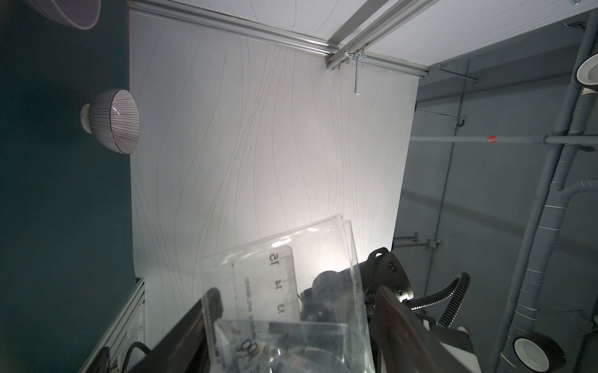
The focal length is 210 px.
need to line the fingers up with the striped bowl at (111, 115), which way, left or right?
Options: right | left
left
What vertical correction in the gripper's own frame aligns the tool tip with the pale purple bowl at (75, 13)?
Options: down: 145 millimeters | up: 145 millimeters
up: 145 millimeters
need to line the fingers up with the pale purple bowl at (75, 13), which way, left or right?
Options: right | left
left
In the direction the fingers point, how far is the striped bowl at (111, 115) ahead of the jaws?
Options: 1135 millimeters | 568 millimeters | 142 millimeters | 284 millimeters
284 millimeters
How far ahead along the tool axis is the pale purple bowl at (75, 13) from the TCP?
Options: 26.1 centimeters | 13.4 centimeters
26.1 centimeters
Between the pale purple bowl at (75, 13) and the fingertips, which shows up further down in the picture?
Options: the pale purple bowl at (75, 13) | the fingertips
the fingertips
